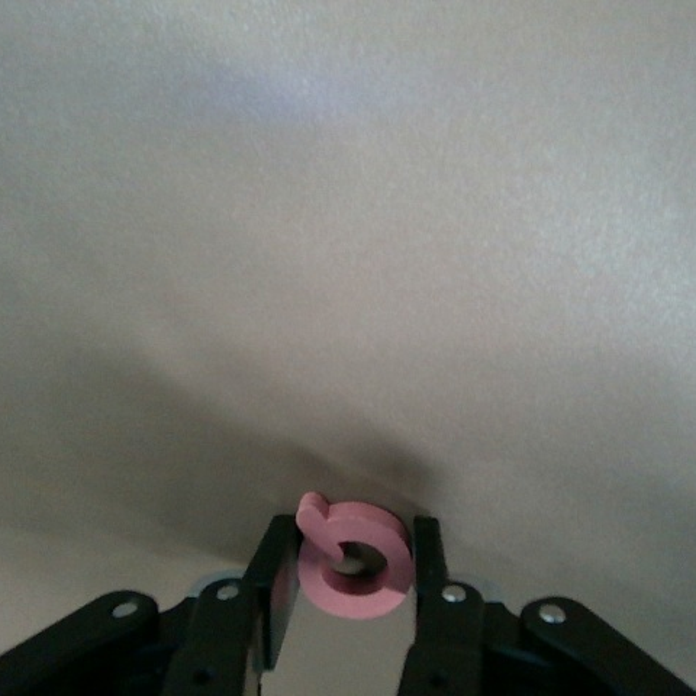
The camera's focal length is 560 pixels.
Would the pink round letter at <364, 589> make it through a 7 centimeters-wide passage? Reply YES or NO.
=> YES
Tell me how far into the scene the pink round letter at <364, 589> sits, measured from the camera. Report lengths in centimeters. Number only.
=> 14.7
